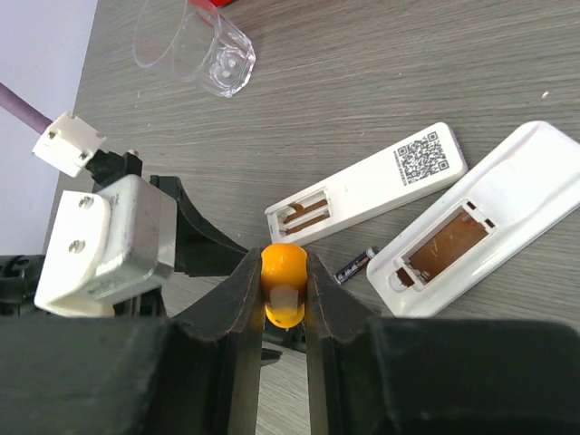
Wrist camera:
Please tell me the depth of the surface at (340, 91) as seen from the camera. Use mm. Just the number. 284
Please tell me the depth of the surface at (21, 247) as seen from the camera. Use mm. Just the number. 669
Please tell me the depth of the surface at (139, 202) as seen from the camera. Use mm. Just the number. 135
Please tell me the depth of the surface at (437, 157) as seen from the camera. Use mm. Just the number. 208
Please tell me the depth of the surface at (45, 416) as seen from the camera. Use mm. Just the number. 28
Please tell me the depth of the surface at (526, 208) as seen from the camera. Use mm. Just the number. 177
